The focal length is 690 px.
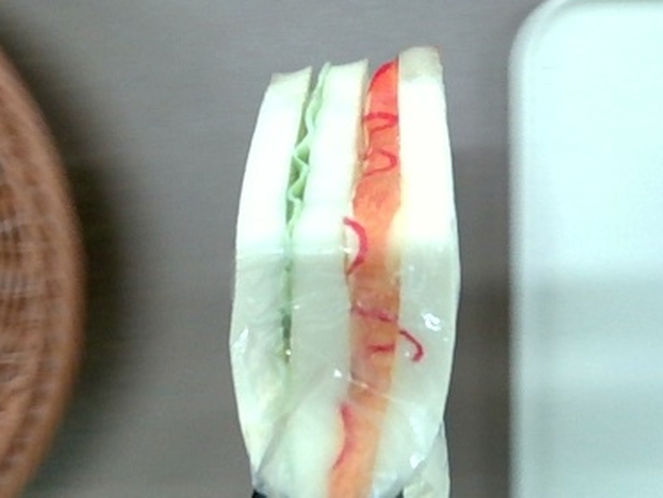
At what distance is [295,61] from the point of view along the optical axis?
31.1cm

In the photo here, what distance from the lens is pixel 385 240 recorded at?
0.15 meters

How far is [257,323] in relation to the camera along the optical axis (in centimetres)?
15.0

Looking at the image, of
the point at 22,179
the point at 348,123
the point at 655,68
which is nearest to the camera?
the point at 348,123

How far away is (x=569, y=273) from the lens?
30.4 cm

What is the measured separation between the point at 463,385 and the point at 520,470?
0.158 ft

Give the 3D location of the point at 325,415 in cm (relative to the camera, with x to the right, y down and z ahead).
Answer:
(-0.1, 3.3, 13.6)

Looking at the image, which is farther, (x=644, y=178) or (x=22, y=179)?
(x=644, y=178)

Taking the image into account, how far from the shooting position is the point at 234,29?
1.024 ft

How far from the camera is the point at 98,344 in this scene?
336mm

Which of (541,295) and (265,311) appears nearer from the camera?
(265,311)

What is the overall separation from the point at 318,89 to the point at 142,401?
20.7 cm

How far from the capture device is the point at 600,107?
294 millimetres

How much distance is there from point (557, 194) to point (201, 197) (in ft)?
0.53

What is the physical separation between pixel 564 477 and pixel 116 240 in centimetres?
23.8

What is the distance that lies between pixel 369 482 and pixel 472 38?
0.745 ft

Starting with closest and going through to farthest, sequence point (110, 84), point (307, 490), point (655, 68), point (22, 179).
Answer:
1. point (307, 490)
2. point (22, 179)
3. point (655, 68)
4. point (110, 84)

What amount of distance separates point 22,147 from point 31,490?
180mm

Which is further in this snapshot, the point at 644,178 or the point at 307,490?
the point at 644,178

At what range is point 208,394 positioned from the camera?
333 mm

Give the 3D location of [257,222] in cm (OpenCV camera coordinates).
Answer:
(-1.7, -0.6, 16.2)

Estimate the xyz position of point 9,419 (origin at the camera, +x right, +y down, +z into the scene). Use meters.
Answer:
(-0.130, 0.069, 0.291)

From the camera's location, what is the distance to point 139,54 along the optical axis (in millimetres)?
318
